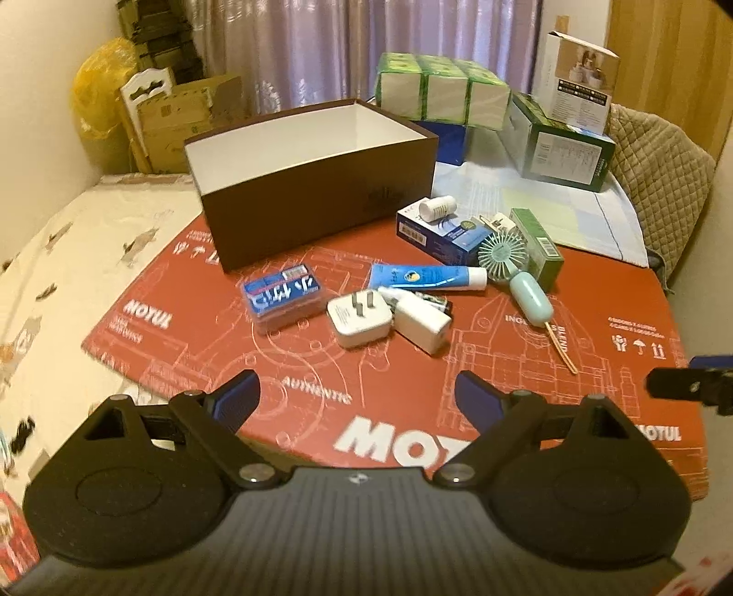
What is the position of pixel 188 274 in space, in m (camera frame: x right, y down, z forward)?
(-0.230, -0.023, 0.424)

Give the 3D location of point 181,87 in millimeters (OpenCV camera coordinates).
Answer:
(-837, -968, 1253)

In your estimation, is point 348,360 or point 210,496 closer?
point 210,496

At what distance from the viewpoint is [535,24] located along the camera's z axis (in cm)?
101.1

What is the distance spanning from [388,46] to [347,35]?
206 mm

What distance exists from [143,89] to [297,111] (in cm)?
119.1

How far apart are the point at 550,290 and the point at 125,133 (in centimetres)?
170.3

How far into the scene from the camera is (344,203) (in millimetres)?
454

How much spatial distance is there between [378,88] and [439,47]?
1100mm

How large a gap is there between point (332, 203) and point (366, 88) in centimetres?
136.4

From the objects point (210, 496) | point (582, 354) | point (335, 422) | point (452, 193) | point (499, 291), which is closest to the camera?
point (210, 496)

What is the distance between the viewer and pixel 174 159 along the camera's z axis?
123.4 centimetres

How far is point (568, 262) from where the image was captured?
442 mm

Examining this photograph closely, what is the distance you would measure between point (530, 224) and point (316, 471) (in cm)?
44.6

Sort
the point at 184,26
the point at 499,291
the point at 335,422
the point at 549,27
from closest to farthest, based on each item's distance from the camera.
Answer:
the point at 335,422, the point at 499,291, the point at 549,27, the point at 184,26

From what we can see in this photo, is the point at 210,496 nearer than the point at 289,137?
Yes

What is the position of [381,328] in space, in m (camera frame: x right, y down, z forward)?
(0.023, 0.036, 0.342)

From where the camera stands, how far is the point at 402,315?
338 mm

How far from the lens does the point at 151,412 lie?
0.270ft

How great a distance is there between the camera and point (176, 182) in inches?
47.26

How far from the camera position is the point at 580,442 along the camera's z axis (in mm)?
61

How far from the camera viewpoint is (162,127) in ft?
3.728

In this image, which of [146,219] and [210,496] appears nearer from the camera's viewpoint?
[210,496]
